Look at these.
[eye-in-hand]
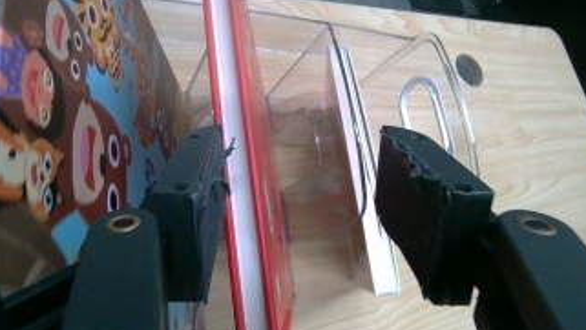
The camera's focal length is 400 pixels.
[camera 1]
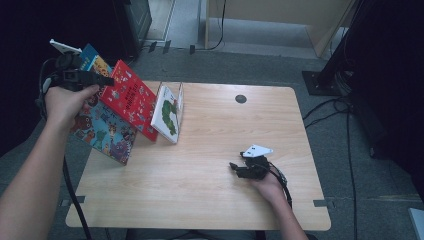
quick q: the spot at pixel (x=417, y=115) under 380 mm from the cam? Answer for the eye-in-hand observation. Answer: No.
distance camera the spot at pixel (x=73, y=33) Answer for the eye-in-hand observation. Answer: The scene depth at the spot at pixel (x=73, y=33) is 111 mm.
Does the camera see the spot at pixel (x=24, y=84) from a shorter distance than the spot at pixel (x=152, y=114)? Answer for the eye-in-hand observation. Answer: Yes.
